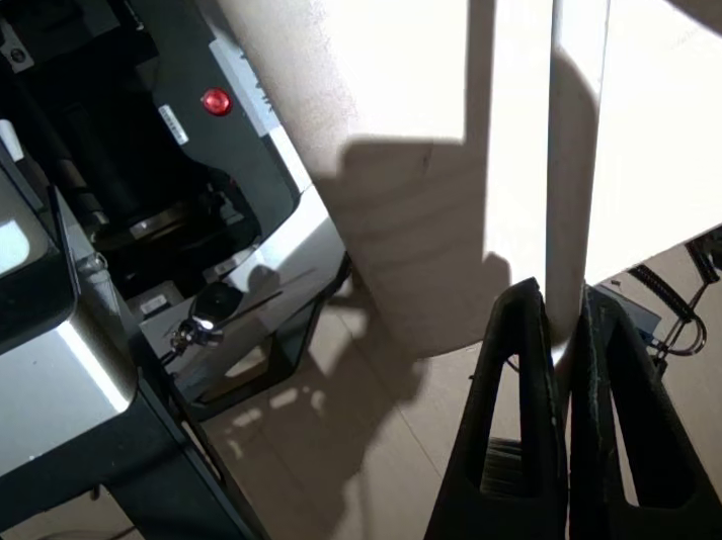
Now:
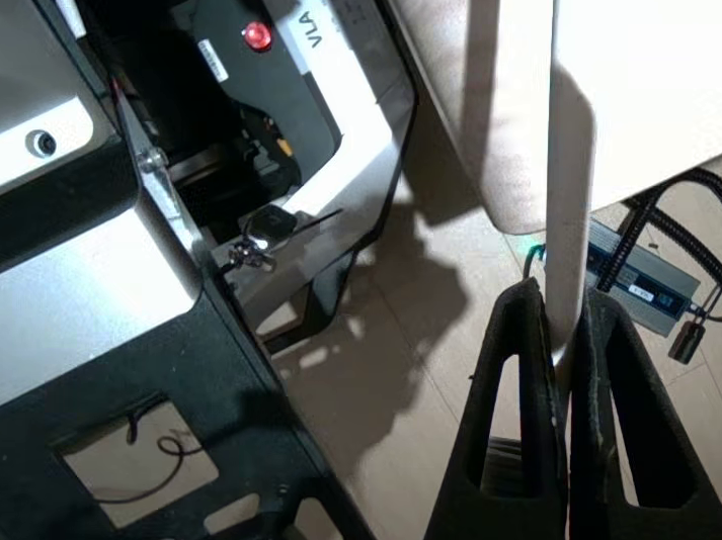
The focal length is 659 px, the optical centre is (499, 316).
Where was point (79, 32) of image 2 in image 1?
[17, 155]
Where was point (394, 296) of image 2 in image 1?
[363, 339]
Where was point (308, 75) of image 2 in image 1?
[266, 137]
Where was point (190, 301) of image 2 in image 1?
[126, 402]
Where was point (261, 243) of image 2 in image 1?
[206, 323]
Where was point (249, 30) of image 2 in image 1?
[207, 97]
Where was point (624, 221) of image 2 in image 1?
hidden
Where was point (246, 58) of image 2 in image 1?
[205, 121]
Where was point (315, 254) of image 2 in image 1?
[277, 306]
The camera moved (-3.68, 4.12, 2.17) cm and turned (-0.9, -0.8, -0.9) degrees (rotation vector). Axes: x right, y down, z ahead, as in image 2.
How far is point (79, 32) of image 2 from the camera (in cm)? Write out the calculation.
Match in image 1: (17, 155)
Lens distortion: small
Corrected for the turn = (17, 155) rotated by (0.9, 0.8, 0.9) degrees = (32, 138)
Parallax in y = 138 - 32 = 106 px
Pixels from centre = 138 - 316 = -178 px
Depth = (focal length · move down - pixels from centre · move ahead) / parallax = (659 · 4.12 - (-178) · 2.17) / 106 = (2715.08 - (-386.26)) / 106 = 3101.34 / 106 = 29.3 cm
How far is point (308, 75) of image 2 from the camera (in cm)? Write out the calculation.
Match in image 1: (266, 137)
Lens distortion: small
Corrected for the turn = (266, 137) rotated by (0.9, 0.8, 0.9) degrees = (278, 123)
Parallax in y = 123 - 75 = 48 px
Pixels from centre = 123 - 316 = -193 px
Depth = (focal length · move down - pixels from centre · move ahead) / parallax = (659 · 4.12 - (-193) · 2.17) / 48 = (2715.08 - (-418.81)) / 48 = 3133.89 / 48 = 65.3 cm
